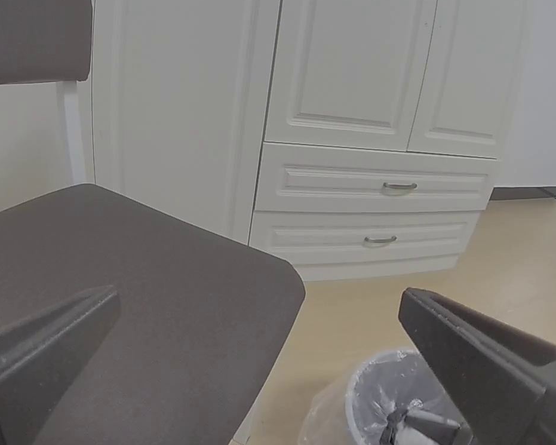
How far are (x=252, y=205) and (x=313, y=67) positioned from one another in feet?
1.218

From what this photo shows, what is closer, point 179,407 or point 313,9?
point 179,407

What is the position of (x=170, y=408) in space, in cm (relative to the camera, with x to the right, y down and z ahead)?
(-6.8, 12.8, 19.2)

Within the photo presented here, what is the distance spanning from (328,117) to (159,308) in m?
0.591

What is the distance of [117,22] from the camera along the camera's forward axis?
19.44 inches

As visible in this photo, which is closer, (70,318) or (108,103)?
(70,318)

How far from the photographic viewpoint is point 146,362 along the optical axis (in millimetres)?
217

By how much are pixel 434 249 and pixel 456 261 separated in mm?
167

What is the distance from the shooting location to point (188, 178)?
72.0 centimetres

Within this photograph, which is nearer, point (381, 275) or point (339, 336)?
point (339, 336)

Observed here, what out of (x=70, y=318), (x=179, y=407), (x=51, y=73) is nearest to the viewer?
(x=70, y=318)

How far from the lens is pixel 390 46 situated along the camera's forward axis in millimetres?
633

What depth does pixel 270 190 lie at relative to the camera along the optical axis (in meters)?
0.773

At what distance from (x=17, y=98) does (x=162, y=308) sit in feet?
2.147

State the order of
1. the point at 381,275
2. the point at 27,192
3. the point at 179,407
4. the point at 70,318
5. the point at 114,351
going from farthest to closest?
1. the point at 381,275
2. the point at 27,192
3. the point at 114,351
4. the point at 179,407
5. the point at 70,318

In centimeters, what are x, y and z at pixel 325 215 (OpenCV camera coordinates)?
(12.9, -1.6, 85.4)

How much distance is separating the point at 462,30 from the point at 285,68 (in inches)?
19.76

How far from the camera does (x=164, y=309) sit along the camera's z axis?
10.40 inches

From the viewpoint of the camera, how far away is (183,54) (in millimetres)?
559

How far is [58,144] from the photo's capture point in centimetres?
60.7

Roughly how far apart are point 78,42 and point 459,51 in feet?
2.858

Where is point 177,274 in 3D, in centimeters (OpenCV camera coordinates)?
(-9.9, 5.4, 30.5)

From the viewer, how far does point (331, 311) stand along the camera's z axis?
0.900m
